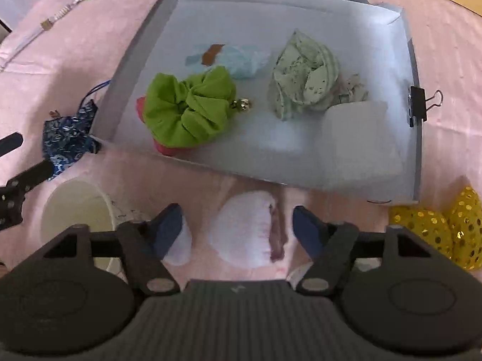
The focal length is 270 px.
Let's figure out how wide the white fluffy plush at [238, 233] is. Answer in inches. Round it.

2 in

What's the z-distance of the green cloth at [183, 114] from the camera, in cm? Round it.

20 cm

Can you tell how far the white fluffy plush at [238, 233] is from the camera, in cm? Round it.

21 cm

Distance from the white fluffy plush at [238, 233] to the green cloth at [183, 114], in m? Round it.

0.11 m

